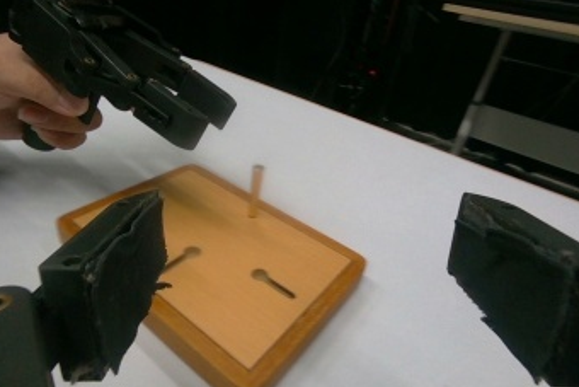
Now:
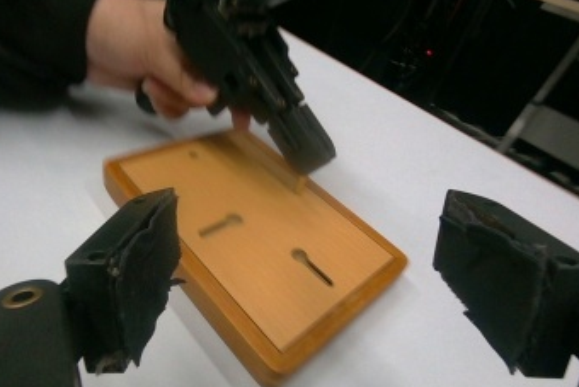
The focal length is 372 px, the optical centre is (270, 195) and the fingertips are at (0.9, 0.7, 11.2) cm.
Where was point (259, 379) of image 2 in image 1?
out of view
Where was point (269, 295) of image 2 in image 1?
[233, 317]
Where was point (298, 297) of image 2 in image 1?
[262, 314]
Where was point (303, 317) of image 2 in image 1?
[268, 333]
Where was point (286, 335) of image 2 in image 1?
[253, 352]
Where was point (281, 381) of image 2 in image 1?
out of view
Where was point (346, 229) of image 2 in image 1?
[303, 242]
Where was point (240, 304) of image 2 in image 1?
[204, 330]
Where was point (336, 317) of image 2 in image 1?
[301, 327]
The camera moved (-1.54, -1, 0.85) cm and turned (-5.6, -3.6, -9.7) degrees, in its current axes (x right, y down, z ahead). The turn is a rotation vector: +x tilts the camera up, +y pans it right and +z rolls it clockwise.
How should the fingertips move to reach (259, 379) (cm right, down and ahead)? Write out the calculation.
Same point in image 1: out of view, so can't triangulate
Estimated depth ≈ 17.1 cm
Right of the camera = (x - centre x) · depth / focal length = (259 - 270) · 17.1 / 372 = -0.5 cm
Down from the camera = (y - centre y) · depth / focal length = (379 - 195) · 17.1 / 372 = 8.5 cm
From the fingertips = (right, down, depth) - fingertips = (-0.5, 8.5, 17.1) - (0.9, 0.7, 11.2) = (-1.4, 7.8, 5.9) cm
Is that point where the fingertips would close? no
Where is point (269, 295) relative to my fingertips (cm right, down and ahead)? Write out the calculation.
Same point in image 1: (233, 317)
Lens distortion: small
With the camera's turn undone = (233, 317) rotated by (5.6, 3.6, 9.7) degrees = (241, 272)
Shift in x = 241 - 269 = -28 px
Pixels from centre = 241 - 270 = -29 px
Depth = (focal length · move right - pixels from centre · move ahead) / shift = (372 · (-1.54) - (-29) · 0.85) / (-28) = (-572.88 - (-24.65)) / (-28) = -548.23 / (-28) = 19.6 cm
Right of the camera = (x - centre x) · depth / focal length = (269 - 270) · 19.6 / 372 = -0.1 cm
Down from the camera = (y - centre y) · depth / focal length = (295 - 195) · 19.6 / 372 = 5.3 cm
From the fingertips = (right, down, depth) - fingertips = (-0.1, 5.3, 19.6) - (0.9, 0.7, 11.2) = (-1.0, 4.6, 8.4) cm
Is that point where the fingertips would close? no
